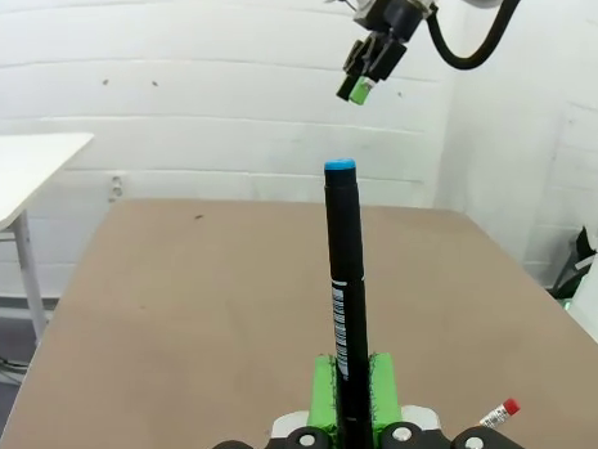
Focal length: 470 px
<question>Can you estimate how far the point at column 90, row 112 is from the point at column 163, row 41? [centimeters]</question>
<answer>My estimate is 36.5 cm.</answer>
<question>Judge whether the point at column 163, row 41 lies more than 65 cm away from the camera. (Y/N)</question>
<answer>Y.</answer>
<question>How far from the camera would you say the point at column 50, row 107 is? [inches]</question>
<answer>The camera is 59.3 in from the point at column 50, row 107.</answer>
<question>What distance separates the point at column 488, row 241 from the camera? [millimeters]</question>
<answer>Its depth is about 692 mm.</answer>
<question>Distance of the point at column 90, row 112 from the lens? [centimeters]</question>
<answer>Roughly 154.1 cm from the viewpoint.</answer>
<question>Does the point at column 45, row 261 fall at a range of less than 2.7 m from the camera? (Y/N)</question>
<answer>Y.</answer>
